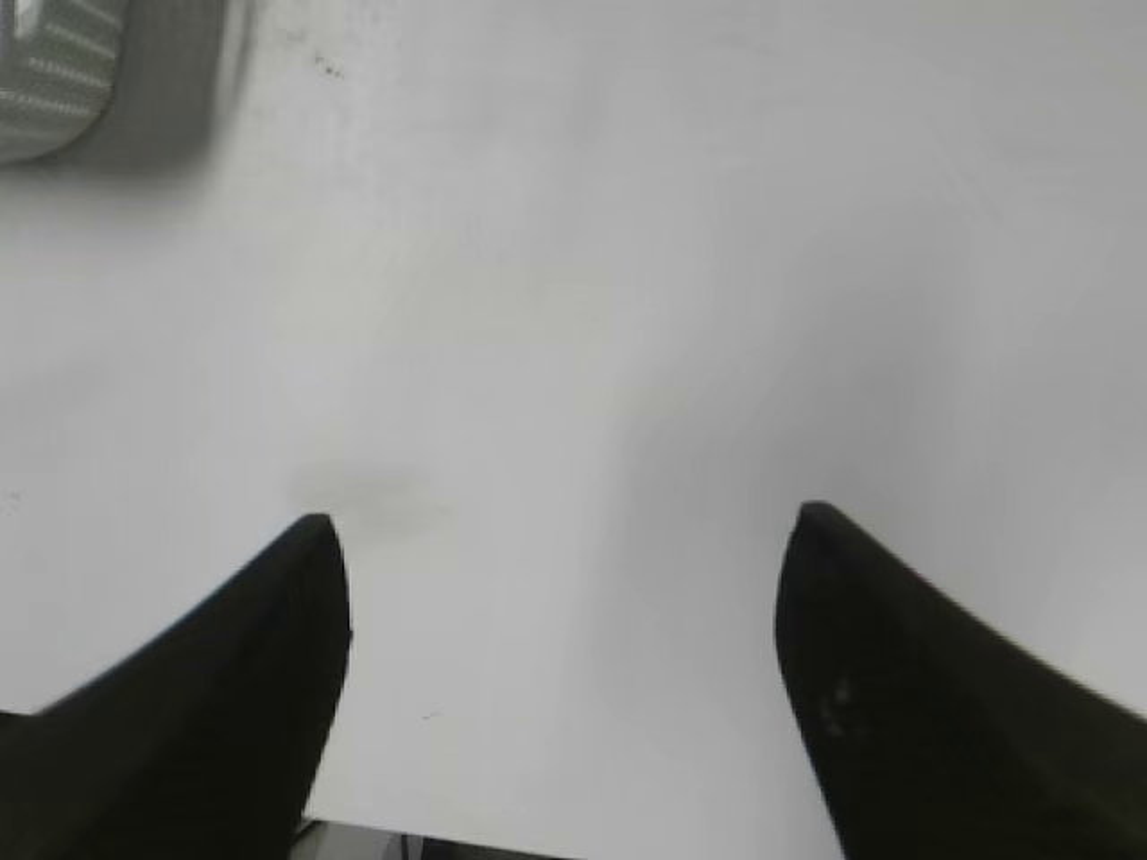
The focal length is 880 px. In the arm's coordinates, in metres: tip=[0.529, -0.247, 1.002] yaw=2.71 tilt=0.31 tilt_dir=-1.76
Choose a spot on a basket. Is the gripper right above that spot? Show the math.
Basket: at (54, 74)
Where the gripper would land: (602, 392)
Gap right in the image ≈ -0.164 m
Gap up in the image ≈ 0.104 m
Image right, in the arm's axes = (cos(yaw), sin(yaw)) = (cos(2.71), sin(2.71)) = (-0.908, 0.418)
Image up, in the arm's axes = (-sin(yaw), cos(yaw)) = (-0.418, -0.908)
Move = gap right × image right + gap up × image up = -0.164 × (-0.908, 0.418) + 0.104 × (-0.418, -0.908) = (0.105, -0.163) m
Goal = tip + move = (0.529, -0.247) + (0.105, -0.163) = (0.634, -0.410) m
Distance to move = √(0.105² + (-0.163)²) = 0.194 m
Lined up (within 0.02 m)? 0.194 ≥ 0.02, so no
